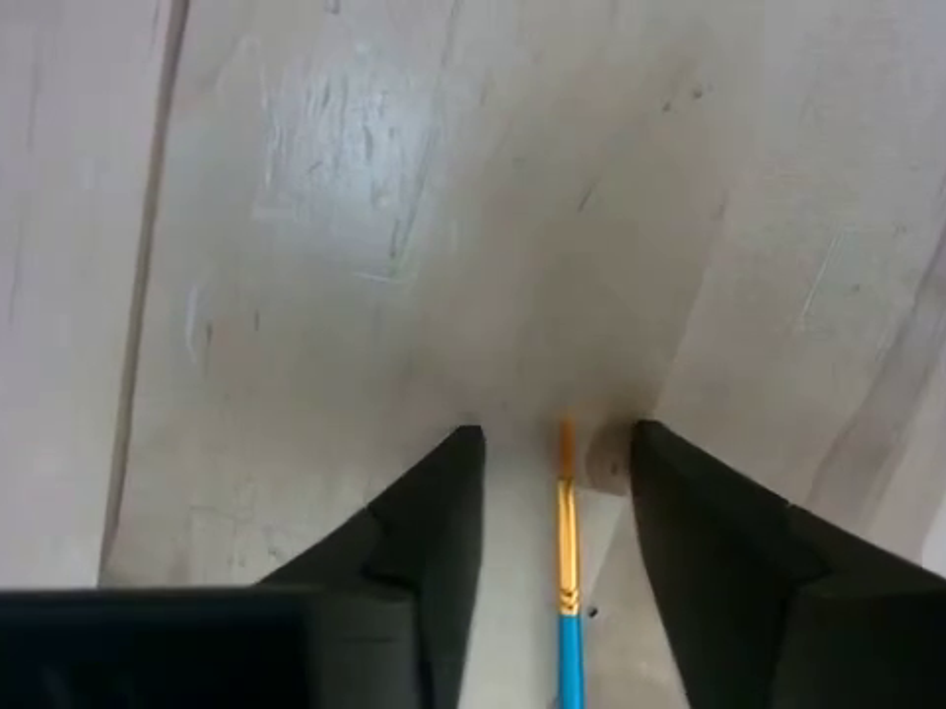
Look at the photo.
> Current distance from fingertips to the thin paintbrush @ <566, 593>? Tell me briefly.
The fingertips are 2.5 centimetres from the thin paintbrush @ <566, 593>.
